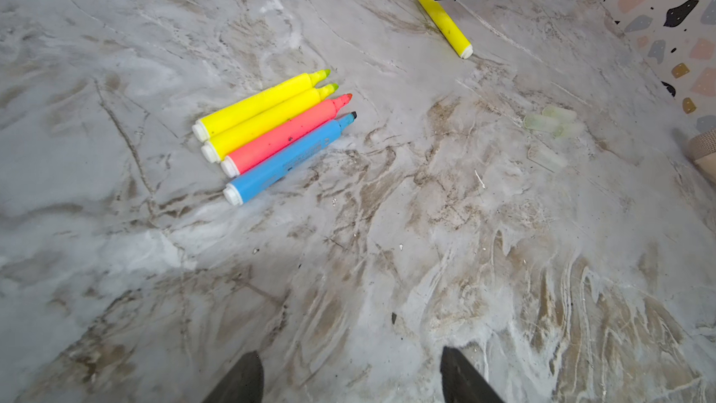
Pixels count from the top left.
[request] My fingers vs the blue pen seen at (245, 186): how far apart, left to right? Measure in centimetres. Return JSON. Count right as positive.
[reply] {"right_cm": -6.8}
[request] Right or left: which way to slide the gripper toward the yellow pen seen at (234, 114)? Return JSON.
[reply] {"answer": "left"}
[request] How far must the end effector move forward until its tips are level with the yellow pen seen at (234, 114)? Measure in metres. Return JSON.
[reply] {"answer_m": 0.145}
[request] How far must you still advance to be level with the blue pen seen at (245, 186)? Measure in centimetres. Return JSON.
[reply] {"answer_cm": 10.8}
